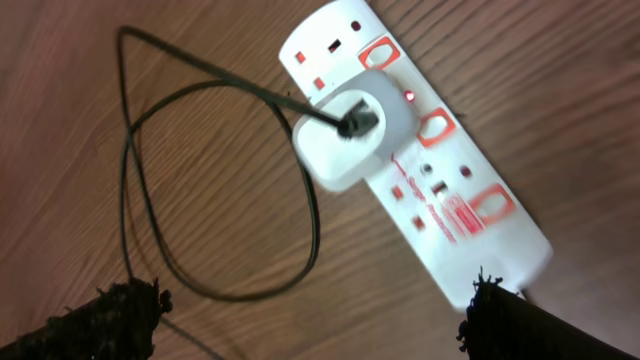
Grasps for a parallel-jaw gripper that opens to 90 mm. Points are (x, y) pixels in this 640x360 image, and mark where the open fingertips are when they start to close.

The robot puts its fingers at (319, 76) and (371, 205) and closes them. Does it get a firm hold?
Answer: Yes

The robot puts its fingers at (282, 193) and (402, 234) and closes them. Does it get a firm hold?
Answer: No

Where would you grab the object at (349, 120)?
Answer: [[321, 84], [395, 177]]

